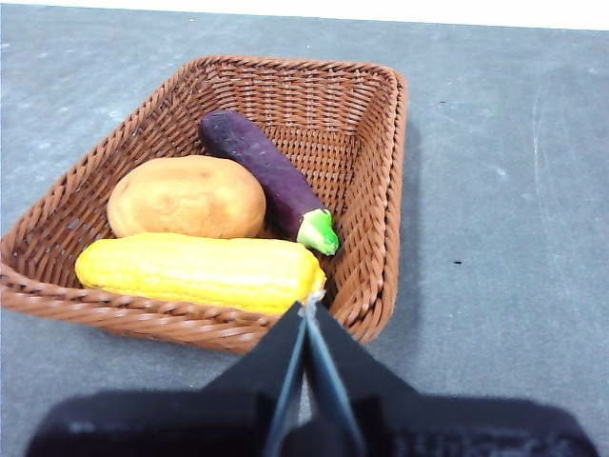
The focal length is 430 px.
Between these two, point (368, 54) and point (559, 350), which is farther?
point (368, 54)

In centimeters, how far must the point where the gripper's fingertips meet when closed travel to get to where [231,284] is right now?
8.6

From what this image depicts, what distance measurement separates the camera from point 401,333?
0.247 m

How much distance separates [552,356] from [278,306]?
15.4 cm

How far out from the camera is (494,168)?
0.369 meters

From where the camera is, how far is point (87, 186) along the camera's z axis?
10.08 inches

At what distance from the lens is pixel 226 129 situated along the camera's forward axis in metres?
0.317

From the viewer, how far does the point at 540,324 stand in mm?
251

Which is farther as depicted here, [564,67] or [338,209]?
[564,67]

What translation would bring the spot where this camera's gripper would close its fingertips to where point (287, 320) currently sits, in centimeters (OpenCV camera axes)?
(-0.6, -0.2, -2.3)

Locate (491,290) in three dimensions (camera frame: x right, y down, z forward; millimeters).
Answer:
(112, 40, 270)

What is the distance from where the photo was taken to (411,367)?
23.2 cm

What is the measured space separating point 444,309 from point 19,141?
1.328 ft

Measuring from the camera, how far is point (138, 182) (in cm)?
24.2

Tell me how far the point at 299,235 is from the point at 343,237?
3.3 cm

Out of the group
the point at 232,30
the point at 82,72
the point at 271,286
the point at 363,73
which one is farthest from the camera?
the point at 232,30

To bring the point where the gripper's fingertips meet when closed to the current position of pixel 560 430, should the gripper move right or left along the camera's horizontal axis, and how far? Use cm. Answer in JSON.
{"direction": "right", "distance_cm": 3.1}

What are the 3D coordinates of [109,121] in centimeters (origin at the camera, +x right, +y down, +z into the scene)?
(-20.3, -10.6, 43.2)

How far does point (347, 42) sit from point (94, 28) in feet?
1.252

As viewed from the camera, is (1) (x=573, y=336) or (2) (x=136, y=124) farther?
(2) (x=136, y=124)

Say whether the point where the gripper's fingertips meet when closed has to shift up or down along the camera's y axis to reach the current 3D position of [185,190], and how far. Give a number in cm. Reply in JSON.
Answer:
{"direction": "up", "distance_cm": 4.6}

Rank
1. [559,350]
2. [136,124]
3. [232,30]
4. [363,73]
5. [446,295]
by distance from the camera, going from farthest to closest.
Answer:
[232,30] > [363,73] > [136,124] > [446,295] > [559,350]

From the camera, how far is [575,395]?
219mm

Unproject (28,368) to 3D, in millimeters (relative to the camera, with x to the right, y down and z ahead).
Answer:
(-152, 76, 230)

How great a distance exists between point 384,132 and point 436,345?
14.4 centimetres

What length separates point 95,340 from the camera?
24.3 centimetres

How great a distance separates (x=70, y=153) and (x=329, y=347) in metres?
0.377
